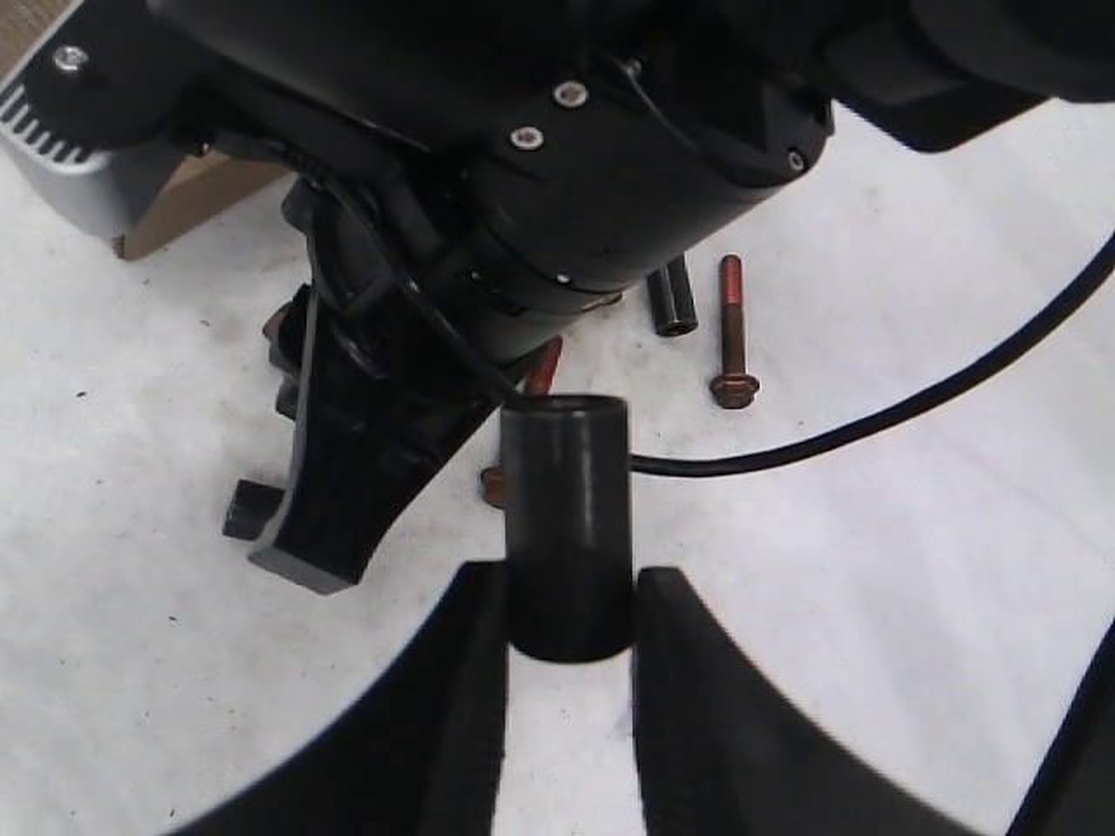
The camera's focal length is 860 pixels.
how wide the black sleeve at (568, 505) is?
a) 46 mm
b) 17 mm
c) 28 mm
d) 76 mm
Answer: b
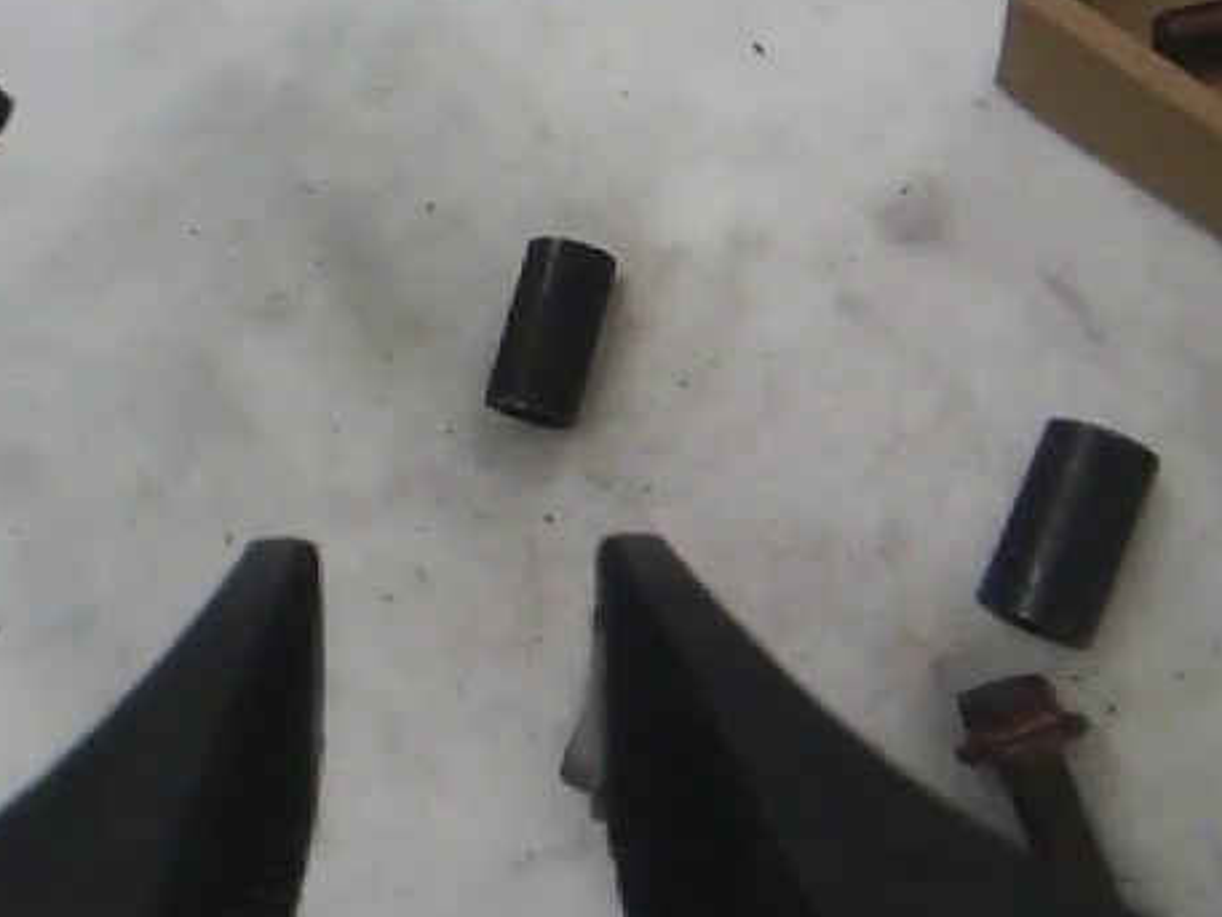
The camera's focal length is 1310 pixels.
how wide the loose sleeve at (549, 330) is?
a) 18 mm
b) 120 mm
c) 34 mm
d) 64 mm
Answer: a
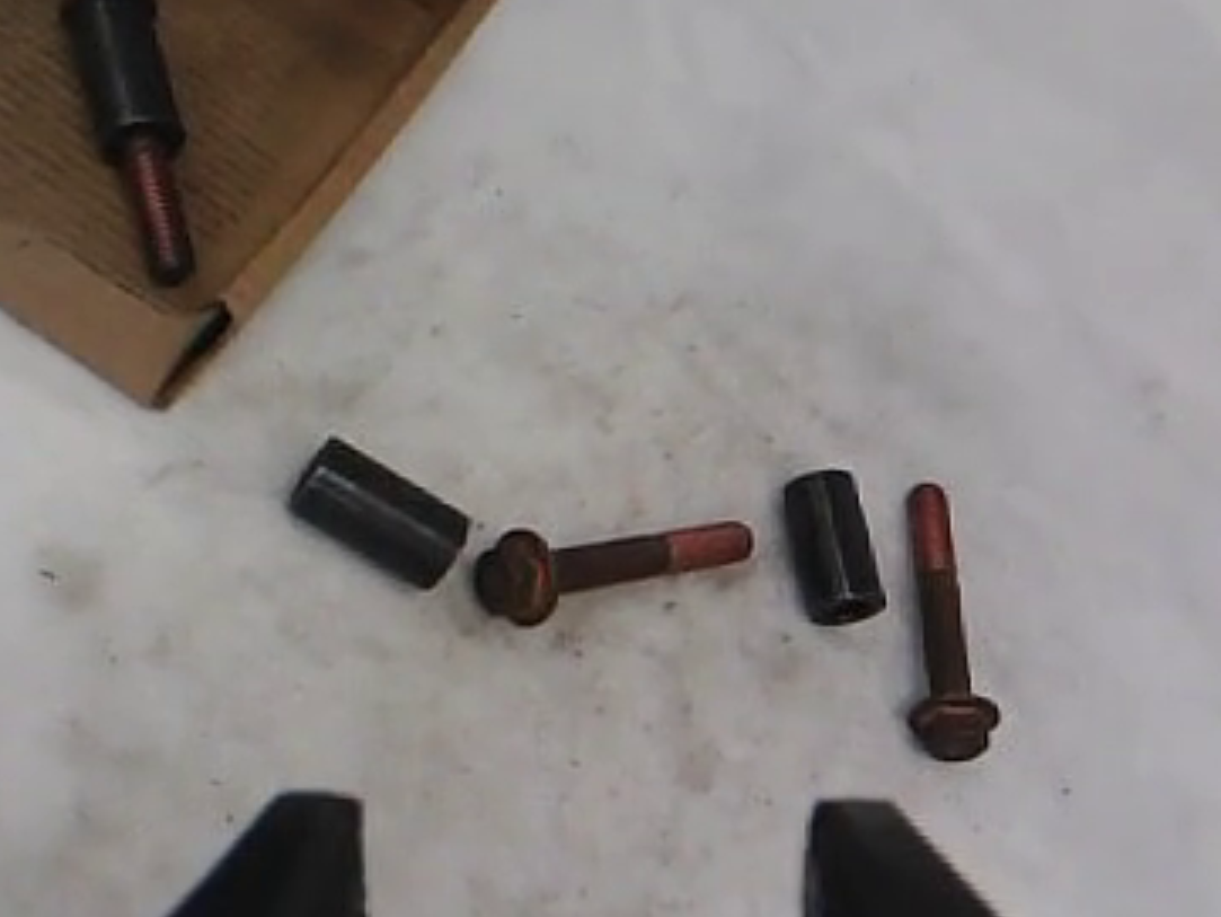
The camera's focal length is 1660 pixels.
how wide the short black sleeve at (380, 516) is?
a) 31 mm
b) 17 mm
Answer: b
